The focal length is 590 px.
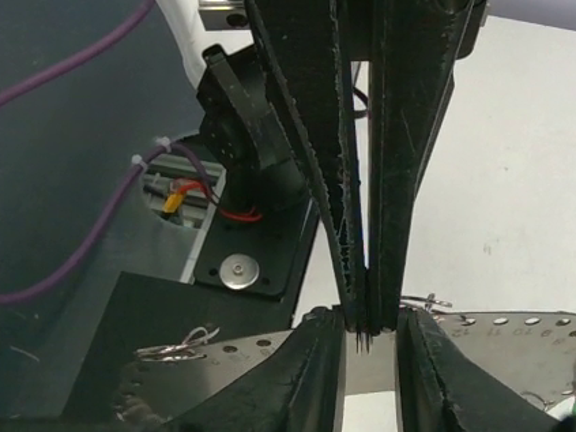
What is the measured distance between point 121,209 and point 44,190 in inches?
2.64

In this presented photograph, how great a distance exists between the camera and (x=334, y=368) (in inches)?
5.09

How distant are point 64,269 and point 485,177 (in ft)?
1.14

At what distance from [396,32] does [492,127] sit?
17.86 inches

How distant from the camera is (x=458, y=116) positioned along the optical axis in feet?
1.77

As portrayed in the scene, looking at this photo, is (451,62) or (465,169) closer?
(451,62)

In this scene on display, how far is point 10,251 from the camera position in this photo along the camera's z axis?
1.594 ft

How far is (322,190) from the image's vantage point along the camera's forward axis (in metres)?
0.13

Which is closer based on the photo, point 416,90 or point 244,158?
point 416,90

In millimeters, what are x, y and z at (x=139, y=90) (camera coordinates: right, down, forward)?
(-131, -113, 569)

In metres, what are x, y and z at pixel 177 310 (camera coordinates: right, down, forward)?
(-0.079, 0.069, 0.446)

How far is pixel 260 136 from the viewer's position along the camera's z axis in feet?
1.25

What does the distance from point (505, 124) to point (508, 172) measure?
5.6 centimetres

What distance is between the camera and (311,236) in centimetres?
47.5

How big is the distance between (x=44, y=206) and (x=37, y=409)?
165mm

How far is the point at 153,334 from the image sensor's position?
436 mm

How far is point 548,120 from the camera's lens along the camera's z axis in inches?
20.89

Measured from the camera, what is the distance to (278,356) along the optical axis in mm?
111

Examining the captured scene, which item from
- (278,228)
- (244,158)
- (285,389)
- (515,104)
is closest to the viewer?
(285,389)

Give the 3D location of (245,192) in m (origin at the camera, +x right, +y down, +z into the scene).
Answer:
(-0.030, -0.017, 0.467)

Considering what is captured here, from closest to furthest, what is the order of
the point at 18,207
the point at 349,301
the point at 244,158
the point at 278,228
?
1. the point at 349,301
2. the point at 244,158
3. the point at 278,228
4. the point at 18,207

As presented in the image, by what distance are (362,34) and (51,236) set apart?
0.42 m
